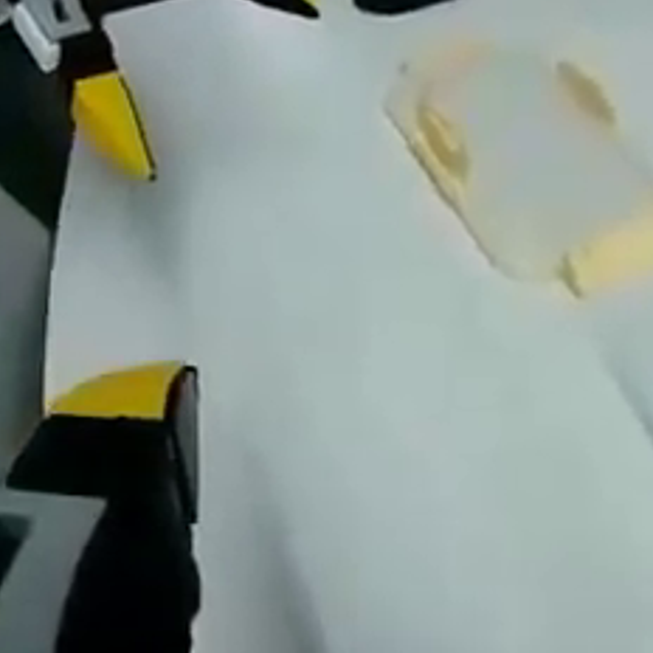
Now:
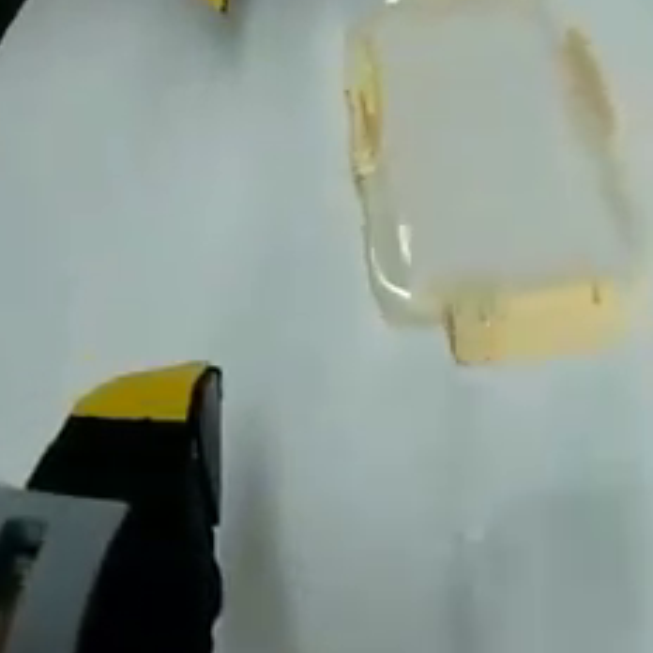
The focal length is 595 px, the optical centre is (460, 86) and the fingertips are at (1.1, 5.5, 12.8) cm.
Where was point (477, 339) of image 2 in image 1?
[585, 274]
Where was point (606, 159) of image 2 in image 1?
[618, 140]
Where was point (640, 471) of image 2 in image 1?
out of view
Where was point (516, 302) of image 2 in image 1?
[603, 241]
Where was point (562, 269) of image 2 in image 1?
[623, 217]
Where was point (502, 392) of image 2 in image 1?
[614, 310]
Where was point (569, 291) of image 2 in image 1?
[637, 228]
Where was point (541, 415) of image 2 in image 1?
[650, 313]
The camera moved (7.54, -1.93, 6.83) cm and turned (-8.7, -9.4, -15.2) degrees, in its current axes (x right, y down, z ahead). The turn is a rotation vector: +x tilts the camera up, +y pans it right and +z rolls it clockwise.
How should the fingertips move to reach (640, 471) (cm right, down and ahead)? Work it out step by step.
Match in image 1: out of view, so can't triangulate
Estimated depth ~ 16.2 cm
Right of the camera ~ 6.0 cm
Down from the camera ~ 12.9 cm
Offset = (right, down, depth) - fingertips = (6.0, 12.9, 16.2) - (1.1, 5.5, 12.8) = (4.9, 7.4, 3.4) cm
Is that point where the fingertips would close? no
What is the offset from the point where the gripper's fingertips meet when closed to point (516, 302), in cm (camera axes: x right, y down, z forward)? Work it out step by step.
Match in image 1: (603, 241)
Lens distortion: small
Without the rotation = (603, 241) rotated by (8.7, 9.4, 15.2) degrees = (668, 199)
Parallax in x = 668 - 516 = 152 px
Pixels from centre = 668 - 460 = 208 px
Depth = (focal length * move right - pixels from centre * move ahead) / parallax = (595 * 7.54 - 208 * 6.83) / 152 = (4486.3 - 1420.64) / 152 = 3065.66 / 152 = 20.2 cm
Right of the camera ~ 2.0 cm
Down from the camera ~ 7.7 cm
Offset = (right, down, depth) - fingertips = (2.0, 7.7, 20.2) - (1.1, 5.5, 12.8) = (0.9, 2.2, 7.4) cm
Is that point where the fingertips would close? no
